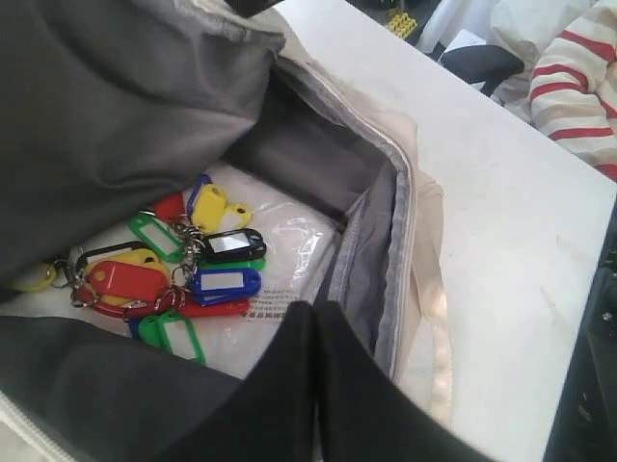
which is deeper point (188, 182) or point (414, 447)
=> point (188, 182)
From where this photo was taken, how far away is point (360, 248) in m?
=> 0.320 metres
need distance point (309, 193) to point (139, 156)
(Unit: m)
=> 0.139 metres
